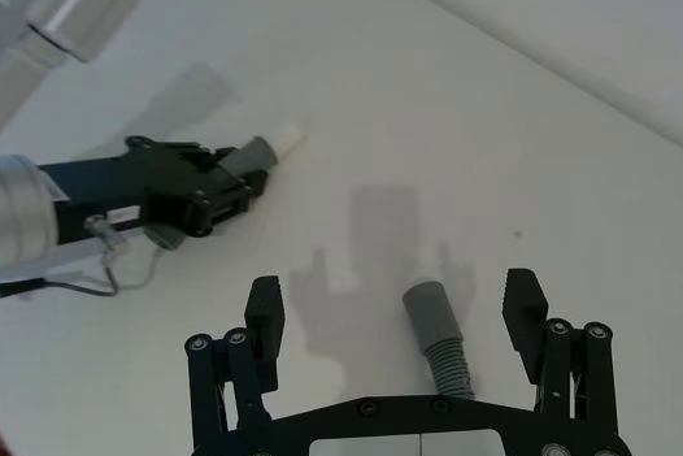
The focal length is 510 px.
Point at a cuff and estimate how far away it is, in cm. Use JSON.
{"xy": [425, 308], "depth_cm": 33.4}
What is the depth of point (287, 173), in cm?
39.8
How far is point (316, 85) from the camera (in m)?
0.441
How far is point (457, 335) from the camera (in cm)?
32.1
